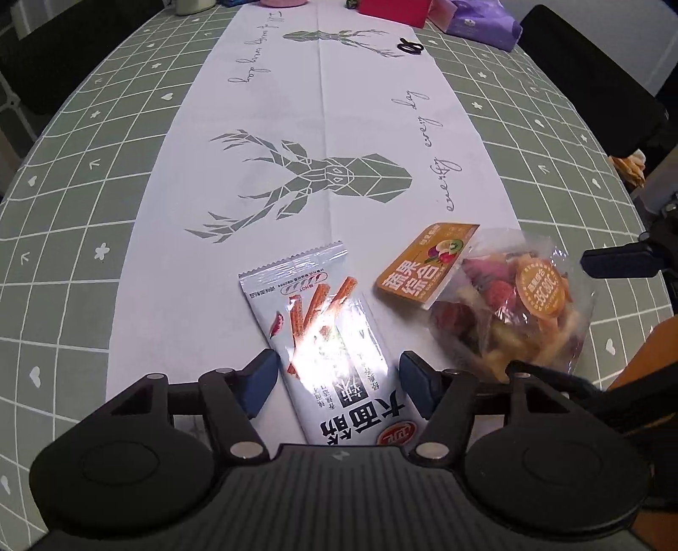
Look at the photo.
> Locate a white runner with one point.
296,106
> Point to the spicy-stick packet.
334,352
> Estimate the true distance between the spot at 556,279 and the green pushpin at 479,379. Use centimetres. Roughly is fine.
I can't find the green pushpin in this picture.
